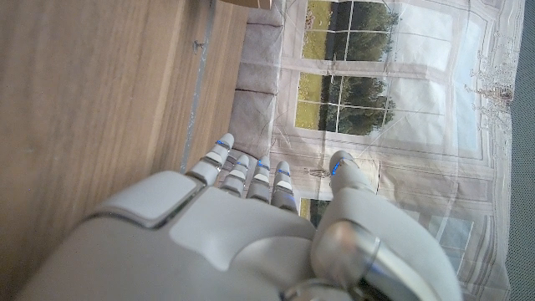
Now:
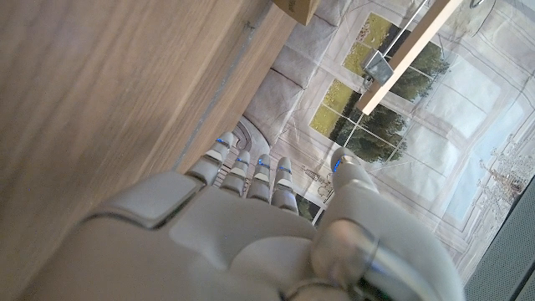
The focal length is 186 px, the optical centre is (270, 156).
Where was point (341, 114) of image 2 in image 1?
[321, 102]
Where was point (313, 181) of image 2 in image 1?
[320, 178]
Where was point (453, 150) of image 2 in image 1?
[437, 86]
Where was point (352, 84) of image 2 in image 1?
[319, 70]
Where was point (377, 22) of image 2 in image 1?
[317, 6]
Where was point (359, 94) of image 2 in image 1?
[328, 77]
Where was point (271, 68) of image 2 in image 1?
[236, 89]
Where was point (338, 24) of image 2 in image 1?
[283, 23]
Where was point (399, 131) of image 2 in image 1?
[381, 93]
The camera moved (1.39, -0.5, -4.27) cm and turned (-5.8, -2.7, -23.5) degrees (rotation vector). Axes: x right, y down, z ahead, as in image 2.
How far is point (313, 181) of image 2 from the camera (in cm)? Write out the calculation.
Same point in image 1: (320, 178)
Lens distortion: small
Corrected for the turn = (320, 178) rotated by (5.8, 2.7, 23.5) degrees = (319, 180)
Shift in x = 319 - 313 = 6 px, too small to triangulate
Depth ≈ 59.7 cm
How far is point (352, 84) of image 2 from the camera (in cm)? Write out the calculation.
Same point in image 1: (319, 70)
Lens distortion: small, but non-square pixels can throw off triangulation
Depth ≈ 56.0 cm
